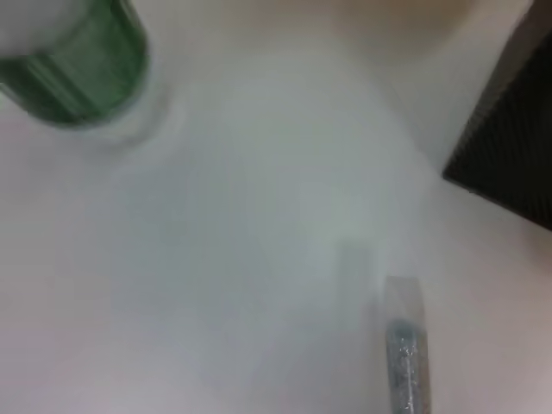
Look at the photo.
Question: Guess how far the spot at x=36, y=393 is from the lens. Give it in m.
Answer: around 0.215 m

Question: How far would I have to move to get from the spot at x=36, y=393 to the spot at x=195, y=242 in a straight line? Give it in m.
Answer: around 0.088 m

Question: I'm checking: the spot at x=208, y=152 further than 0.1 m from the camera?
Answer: yes

